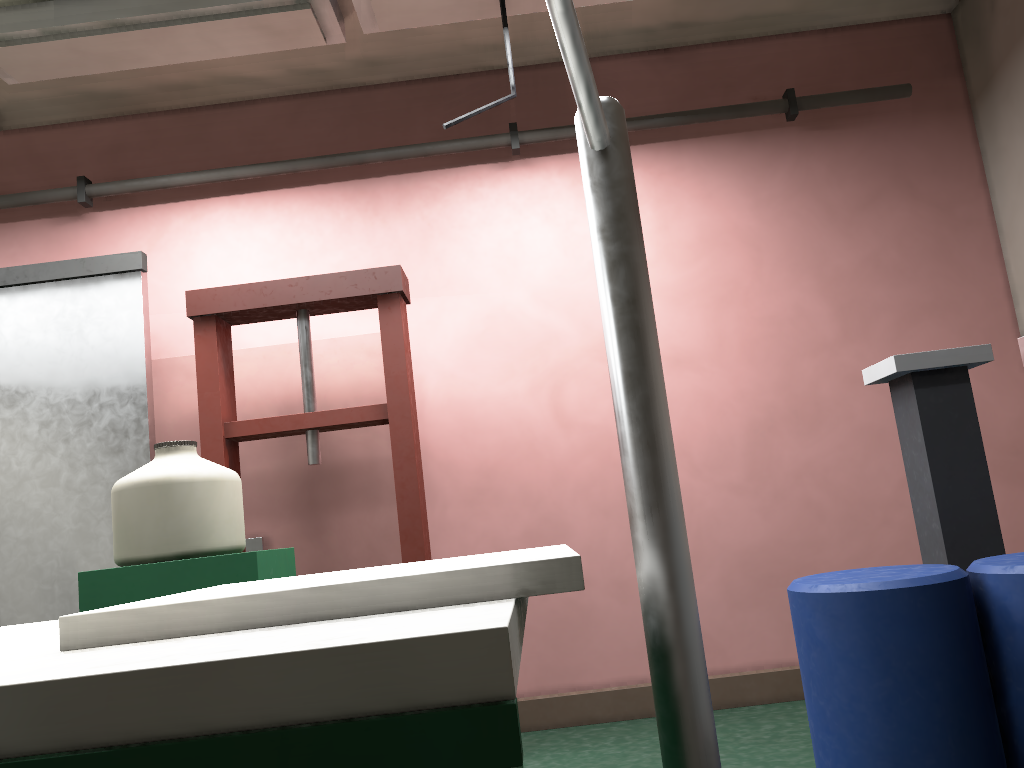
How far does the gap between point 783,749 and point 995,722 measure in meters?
1.038

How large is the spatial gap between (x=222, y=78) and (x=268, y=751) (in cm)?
426.8

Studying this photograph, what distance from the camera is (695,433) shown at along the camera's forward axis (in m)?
4.243

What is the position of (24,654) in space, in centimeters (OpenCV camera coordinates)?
(-57.6, 32.0, 102.7)

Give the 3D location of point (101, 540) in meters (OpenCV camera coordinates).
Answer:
(-1.863, 0.710, 3.946)

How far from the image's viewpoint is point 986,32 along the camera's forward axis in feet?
13.948

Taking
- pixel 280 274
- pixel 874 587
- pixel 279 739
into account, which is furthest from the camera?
pixel 280 274

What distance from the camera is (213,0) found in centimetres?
359.6

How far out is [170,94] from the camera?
444.6cm

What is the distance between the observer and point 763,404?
425.5 cm

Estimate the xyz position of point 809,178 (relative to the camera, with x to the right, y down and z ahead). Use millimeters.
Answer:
(1516, -1047, 4431)

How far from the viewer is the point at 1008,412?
4214mm

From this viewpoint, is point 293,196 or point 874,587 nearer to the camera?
point 874,587

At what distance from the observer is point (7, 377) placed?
408.0 centimetres

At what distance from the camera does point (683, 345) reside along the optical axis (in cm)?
431.3

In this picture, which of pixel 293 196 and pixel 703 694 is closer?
pixel 703 694

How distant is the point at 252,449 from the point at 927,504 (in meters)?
2.963

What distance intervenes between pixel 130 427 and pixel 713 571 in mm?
2814

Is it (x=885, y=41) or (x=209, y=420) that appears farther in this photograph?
(x=885, y=41)

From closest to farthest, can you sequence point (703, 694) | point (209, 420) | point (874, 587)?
1. point (703, 694)
2. point (874, 587)
3. point (209, 420)

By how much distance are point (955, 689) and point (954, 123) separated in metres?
3.241

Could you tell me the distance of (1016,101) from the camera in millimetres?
4077

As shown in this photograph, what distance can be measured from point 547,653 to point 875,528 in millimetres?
1671
